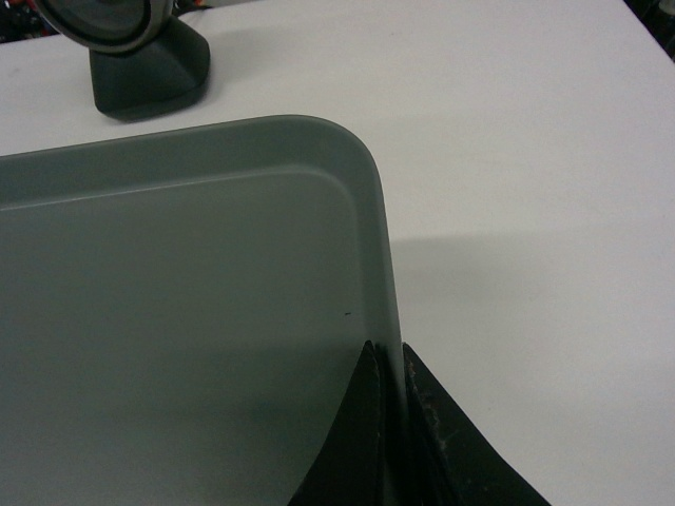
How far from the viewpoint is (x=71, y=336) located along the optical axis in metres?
0.12

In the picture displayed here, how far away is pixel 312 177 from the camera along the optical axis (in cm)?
14.4

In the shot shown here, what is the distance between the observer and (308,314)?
117 mm

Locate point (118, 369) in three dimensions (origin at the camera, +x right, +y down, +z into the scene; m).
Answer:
(-0.063, 0.030, 0.116)

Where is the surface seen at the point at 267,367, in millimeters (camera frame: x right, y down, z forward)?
(-20, 28, 110)

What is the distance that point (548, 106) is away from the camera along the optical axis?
0.29 m

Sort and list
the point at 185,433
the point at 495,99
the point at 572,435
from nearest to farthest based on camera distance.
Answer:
the point at 185,433 < the point at 572,435 < the point at 495,99

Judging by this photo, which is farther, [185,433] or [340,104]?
[340,104]

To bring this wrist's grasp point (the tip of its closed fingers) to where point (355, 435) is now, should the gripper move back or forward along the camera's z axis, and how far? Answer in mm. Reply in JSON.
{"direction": "back", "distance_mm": 31}

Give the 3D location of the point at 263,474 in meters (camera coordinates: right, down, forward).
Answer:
(-0.019, 0.049, 0.096)

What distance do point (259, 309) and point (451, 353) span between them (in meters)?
0.12

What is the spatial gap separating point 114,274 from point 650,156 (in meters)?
0.29

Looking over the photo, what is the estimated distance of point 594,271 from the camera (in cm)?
21.6

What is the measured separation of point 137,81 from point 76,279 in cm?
25.3

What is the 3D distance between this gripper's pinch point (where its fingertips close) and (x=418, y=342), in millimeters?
110

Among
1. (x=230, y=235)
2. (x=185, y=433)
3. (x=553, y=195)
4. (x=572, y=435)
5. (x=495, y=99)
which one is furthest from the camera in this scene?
(x=495, y=99)

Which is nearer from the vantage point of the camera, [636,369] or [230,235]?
[230,235]

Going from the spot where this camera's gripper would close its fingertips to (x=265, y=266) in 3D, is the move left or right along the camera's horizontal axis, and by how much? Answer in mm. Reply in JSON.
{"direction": "left", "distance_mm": 33}

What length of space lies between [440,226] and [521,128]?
102 millimetres

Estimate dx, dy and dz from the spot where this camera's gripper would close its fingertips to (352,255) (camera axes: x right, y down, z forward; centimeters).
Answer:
(-0.7, -2.4, 2.5)

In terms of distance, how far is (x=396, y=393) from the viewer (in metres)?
0.08

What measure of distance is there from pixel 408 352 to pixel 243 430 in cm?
4.5

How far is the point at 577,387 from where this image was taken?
185 mm

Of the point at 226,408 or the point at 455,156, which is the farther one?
the point at 455,156

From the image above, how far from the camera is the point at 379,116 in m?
0.31

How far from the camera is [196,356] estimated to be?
0.12 m

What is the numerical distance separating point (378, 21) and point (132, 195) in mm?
328
